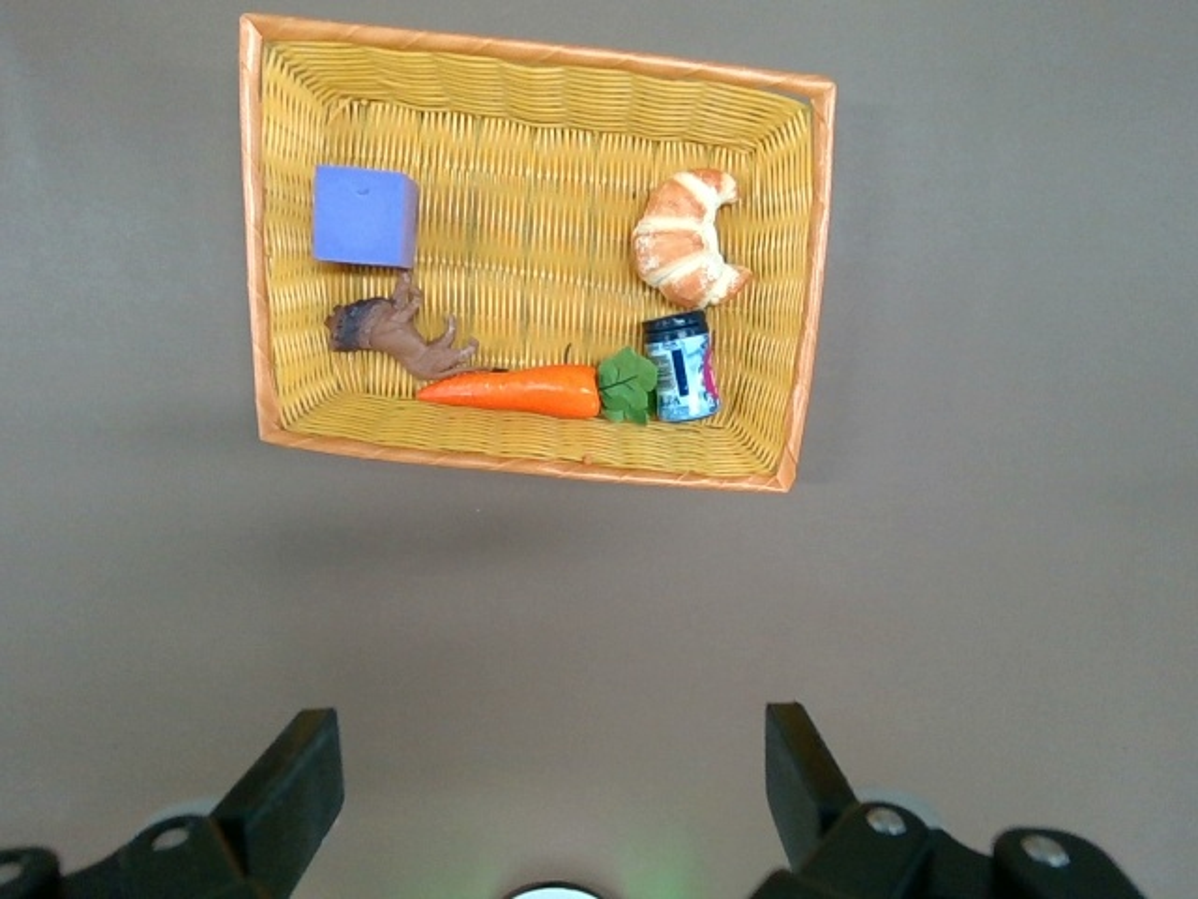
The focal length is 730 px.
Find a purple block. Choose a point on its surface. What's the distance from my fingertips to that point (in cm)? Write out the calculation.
Where the fingertips would meet: at (555, 716), depth ≈ 16.4 cm
Purple block: at (364, 206), depth ≈ 48.5 cm
Forward = object depth - fingertip depth = 48.5 - 16.4 = 32.1 cm
Right of the fingertips ≈ -15.0 cm
Down from the fingertips ≈ -22.5 cm
Total distance = √(forward² + right² + down²) = √(32.1² + (-15.0)² + (-22.5)²) = 42.0 cm
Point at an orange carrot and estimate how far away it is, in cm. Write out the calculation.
Pixel: (564, 392)
Edges: (418, 391), (598, 391)
Size in the image = 598 - 418 = 180 px
Physical size ≈ 13.9 cm
Depth = focal length × physical size / size in the image = 730 × 13.9 / 180 = 56.4 cm
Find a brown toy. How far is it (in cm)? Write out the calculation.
Pixel: (377, 323)
Edges: (359, 300), (439, 379)
Size in the image = √((439 - 359)² + (379 - 300)²) = 112 px
Physical size ≈ 8.1 cm
Depth = focal length × physical size / size in the image = 730 × 8.1 / 112 = 52.8 cm
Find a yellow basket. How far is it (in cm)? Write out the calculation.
Pixel: (534, 148)
Edges: (247, 230), (821, 287)
Size in the image = √((821 - 247)² + (287 - 230)²) = 577 px
Physical size ≈ 39.1 cm
Depth = focal length × physical size / size in the image = 730 × 39.1 / 577 = 49.5 cm
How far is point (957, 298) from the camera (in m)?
0.564
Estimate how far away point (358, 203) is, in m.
0.484
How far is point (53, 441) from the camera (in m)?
0.578
